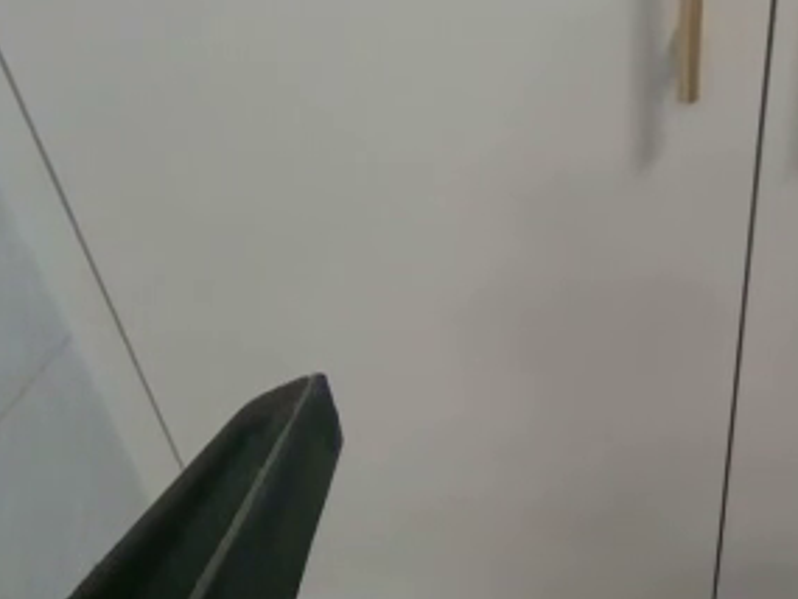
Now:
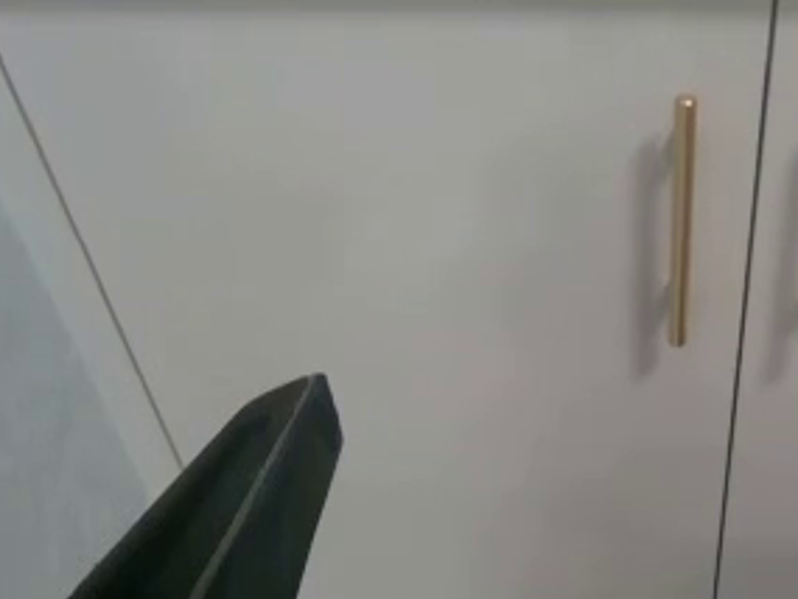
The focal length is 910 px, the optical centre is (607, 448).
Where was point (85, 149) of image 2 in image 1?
out of view
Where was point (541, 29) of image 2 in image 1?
out of view
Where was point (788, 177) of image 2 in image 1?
out of view
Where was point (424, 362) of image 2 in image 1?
[388, 149]
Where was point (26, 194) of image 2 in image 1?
out of view
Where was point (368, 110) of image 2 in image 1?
out of view
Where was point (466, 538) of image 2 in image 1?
[442, 392]
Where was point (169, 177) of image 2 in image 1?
out of view
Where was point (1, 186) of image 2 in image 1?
out of view
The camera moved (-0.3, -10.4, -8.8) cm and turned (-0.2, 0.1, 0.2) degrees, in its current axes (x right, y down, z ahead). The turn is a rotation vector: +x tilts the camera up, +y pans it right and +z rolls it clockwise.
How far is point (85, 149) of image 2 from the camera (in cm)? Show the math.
Same point in image 1: out of view, so can't triangulate
Depth by eye: about 47.2 cm
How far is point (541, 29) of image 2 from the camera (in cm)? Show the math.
Same point in image 1: out of view, so can't triangulate
Depth by eye: about 41.2 cm
